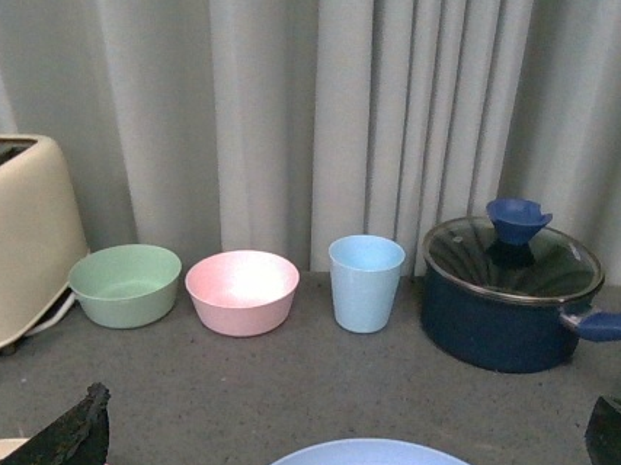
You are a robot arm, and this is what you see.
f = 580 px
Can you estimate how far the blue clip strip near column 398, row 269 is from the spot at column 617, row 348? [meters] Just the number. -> No blue clip strip in this image.
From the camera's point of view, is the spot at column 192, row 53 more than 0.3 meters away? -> Yes.
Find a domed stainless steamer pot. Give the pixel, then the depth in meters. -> Domed stainless steamer pot not found.
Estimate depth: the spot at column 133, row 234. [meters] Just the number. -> 0.736
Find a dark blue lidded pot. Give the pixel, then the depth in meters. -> column 514, row 292, 0.506 meters
